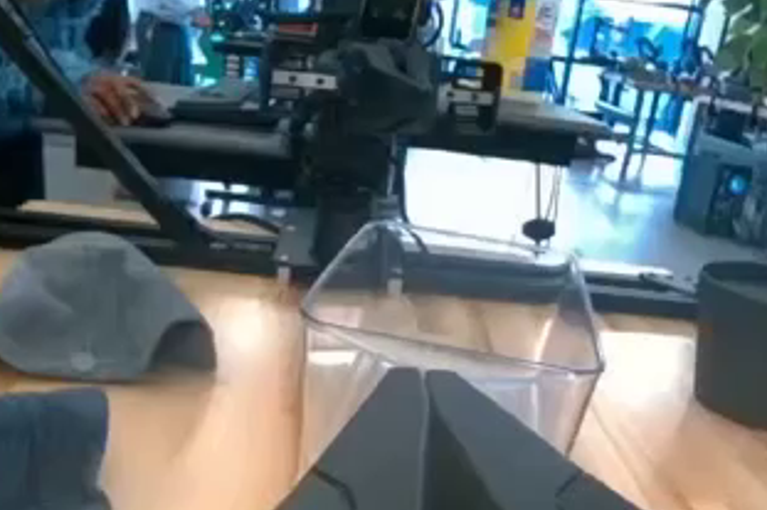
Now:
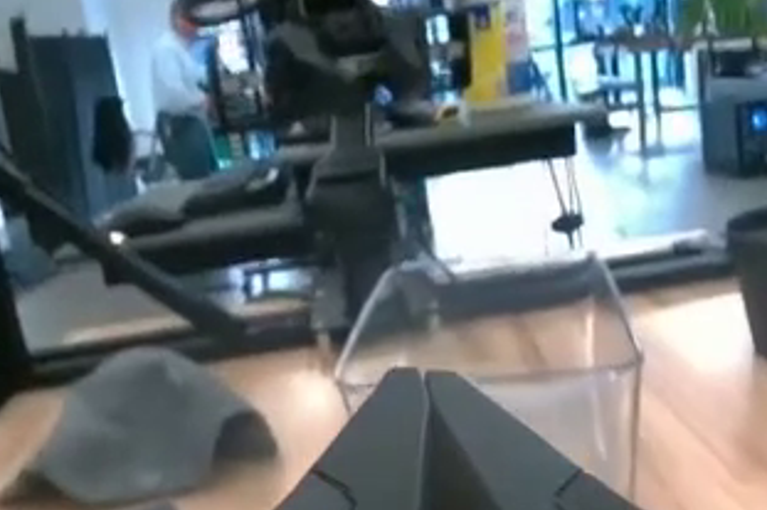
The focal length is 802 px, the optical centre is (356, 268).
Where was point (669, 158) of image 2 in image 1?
[642, 197]
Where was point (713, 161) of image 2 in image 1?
[684, 211]
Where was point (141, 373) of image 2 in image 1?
[96, 258]
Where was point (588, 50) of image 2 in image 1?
[595, 72]
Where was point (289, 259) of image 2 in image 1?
[265, 187]
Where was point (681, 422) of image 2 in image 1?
[610, 441]
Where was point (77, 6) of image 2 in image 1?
out of view
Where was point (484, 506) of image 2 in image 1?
on the gripper
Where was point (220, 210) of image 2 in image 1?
[209, 121]
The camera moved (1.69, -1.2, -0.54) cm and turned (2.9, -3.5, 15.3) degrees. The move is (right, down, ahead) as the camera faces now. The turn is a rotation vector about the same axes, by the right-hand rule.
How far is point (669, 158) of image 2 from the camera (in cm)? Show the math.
Match in image 1: (642, 197)
Lens distortion: small
With the camera's turn undone = (642, 197) rotated by (-2.9, 3.5, -15.3) degrees = (672, 155)
Shift in x = 672 - 669 = 3 px, too small to triangulate
Estimated depth ≈ 502.1 cm
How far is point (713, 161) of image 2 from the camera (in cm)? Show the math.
Match in image 1: (684, 211)
Lens distortion: small
With the camera's turn undone = (684, 211) rotated by (-2.9, 3.5, -15.3) degrees = (718, 157)
Shift in x = 718 - 713 = 5 px, too small to triangulate
Estimated depth ≈ 466.0 cm
